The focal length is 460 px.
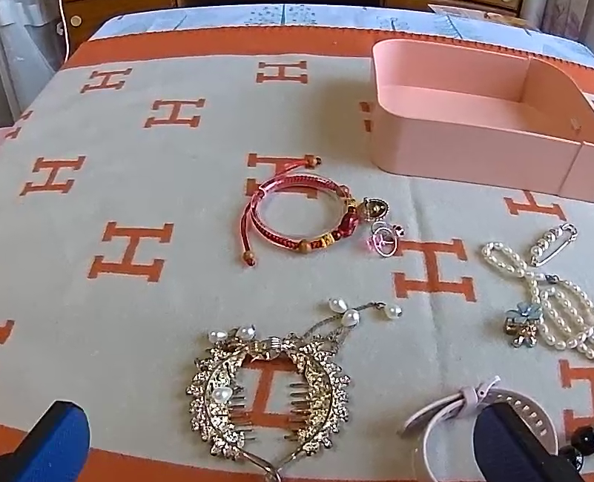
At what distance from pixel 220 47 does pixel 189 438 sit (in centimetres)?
39.2

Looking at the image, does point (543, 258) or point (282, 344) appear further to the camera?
point (543, 258)

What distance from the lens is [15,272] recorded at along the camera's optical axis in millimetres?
249

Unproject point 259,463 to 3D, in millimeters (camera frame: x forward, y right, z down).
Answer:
(174, -15, 93)

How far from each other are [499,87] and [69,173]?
0.37 m

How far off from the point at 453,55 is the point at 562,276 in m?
0.21

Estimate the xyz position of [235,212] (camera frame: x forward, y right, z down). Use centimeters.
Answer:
(28.0, -3.8, -1.8)

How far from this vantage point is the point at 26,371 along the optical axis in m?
0.20

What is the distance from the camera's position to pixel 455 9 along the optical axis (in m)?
0.83

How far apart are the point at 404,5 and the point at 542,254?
0.92 meters

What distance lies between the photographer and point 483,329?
0.732ft

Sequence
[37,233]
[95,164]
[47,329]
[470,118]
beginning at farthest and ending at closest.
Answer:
[470,118] > [95,164] > [37,233] > [47,329]

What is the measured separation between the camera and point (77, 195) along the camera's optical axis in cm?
29.5

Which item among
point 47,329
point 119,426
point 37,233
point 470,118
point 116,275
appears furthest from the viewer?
point 470,118

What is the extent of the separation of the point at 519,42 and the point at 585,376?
0.45 meters

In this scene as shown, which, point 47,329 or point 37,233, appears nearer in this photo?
point 47,329

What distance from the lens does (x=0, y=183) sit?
0.31m

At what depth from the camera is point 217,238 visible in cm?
26.5

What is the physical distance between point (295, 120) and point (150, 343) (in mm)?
207

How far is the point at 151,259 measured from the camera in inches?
10.03

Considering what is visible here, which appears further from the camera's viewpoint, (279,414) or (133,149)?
(133,149)

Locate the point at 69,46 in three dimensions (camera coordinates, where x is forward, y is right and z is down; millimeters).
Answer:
(1084, -627, -561)

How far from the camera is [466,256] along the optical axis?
0.26 m
